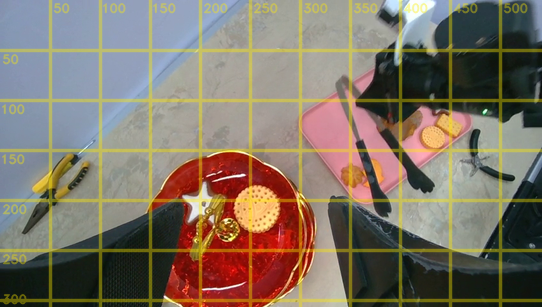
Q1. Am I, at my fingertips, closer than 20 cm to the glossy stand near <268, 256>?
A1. yes

